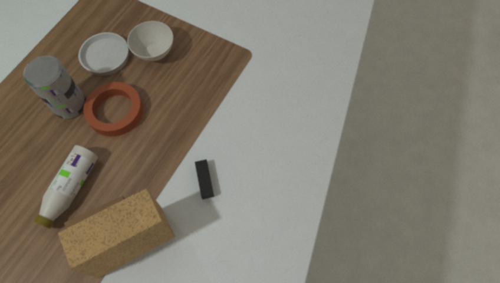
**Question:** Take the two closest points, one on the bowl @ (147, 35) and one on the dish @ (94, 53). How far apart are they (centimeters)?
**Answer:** 1.8 centimetres

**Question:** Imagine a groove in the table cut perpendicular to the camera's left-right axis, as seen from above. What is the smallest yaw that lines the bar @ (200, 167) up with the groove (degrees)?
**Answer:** 11 deg

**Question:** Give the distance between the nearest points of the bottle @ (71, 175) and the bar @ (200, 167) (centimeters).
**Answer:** 17.7 centimetres

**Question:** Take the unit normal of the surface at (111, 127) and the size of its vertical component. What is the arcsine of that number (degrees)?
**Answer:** 90 deg

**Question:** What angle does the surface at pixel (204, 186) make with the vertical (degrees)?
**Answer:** 90 deg

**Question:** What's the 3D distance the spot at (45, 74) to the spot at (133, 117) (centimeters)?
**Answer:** 16.4 centimetres

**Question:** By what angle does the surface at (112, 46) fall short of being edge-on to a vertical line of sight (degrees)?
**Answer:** 90 deg

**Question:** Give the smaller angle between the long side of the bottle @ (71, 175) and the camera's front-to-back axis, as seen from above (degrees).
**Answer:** 23 deg

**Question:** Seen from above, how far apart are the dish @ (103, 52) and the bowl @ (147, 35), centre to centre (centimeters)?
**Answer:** 10.4 centimetres

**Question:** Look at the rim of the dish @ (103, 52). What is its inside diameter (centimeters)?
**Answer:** 9.6 centimetres

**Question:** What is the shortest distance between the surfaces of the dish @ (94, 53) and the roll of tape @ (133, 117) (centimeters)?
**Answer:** 3.3 centimetres

